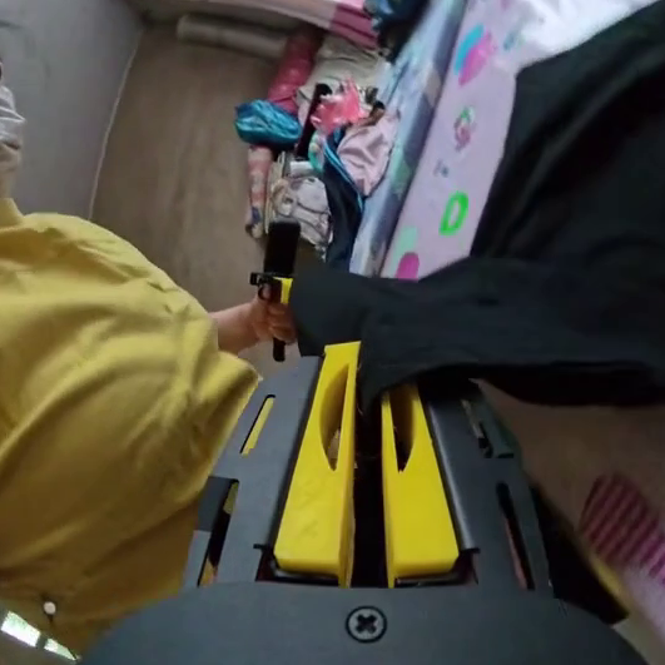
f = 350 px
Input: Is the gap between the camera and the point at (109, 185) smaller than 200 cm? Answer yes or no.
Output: no
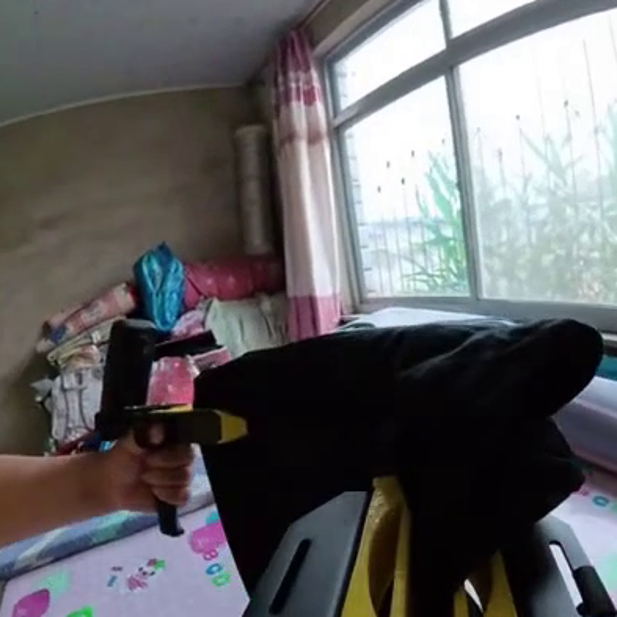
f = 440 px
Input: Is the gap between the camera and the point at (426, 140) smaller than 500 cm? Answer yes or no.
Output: yes
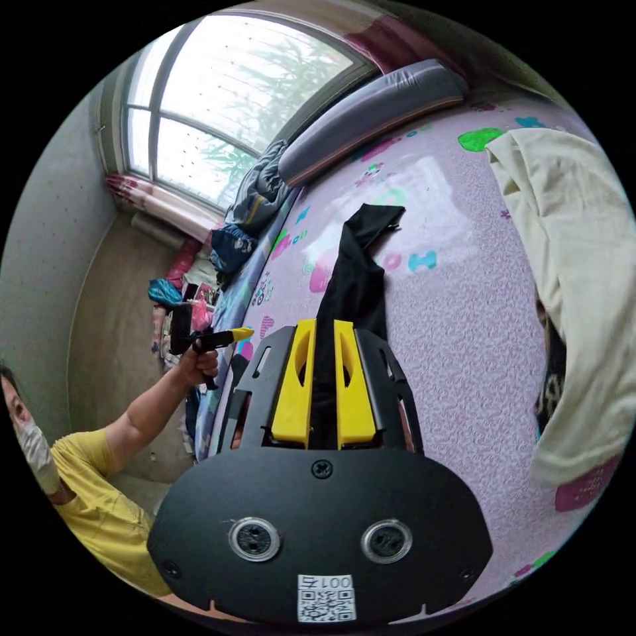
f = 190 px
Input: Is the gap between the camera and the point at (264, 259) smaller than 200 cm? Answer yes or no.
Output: yes
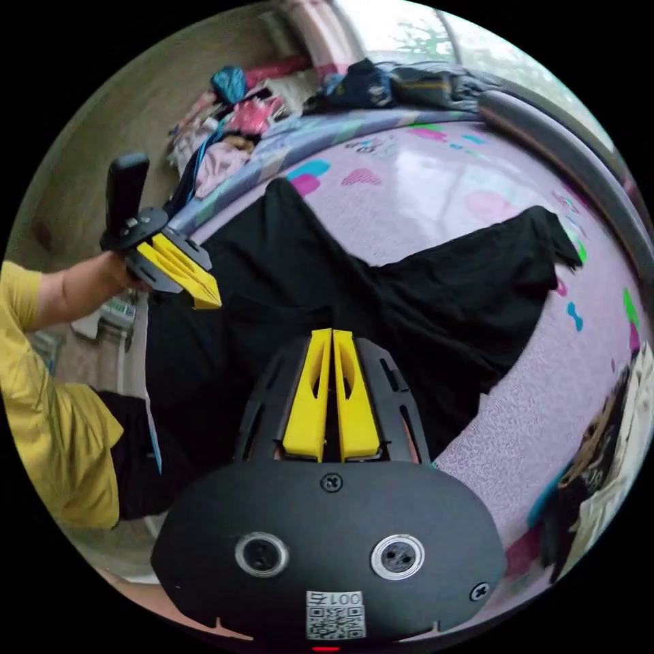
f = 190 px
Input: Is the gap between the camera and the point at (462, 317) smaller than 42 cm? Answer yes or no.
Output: yes
